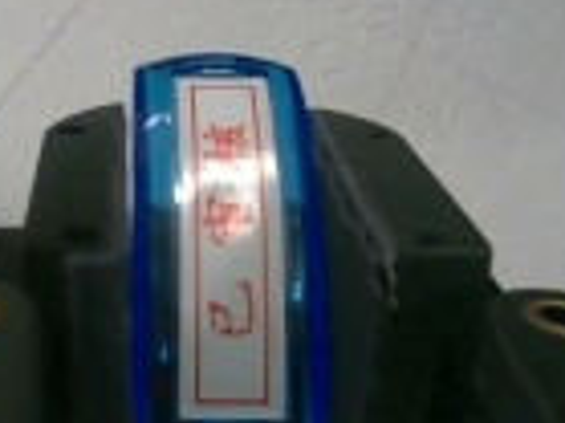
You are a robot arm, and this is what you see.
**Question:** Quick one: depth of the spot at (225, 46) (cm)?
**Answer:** 25.9 centimeters

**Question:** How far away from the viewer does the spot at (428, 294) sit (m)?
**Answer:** 0.083 meters

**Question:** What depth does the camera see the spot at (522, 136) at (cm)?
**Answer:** 27.3 centimeters

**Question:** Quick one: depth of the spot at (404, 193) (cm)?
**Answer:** 9.2 centimeters

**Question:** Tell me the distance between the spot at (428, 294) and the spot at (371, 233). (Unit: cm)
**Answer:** 0.8 centimeters

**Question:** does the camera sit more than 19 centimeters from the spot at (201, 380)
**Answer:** no

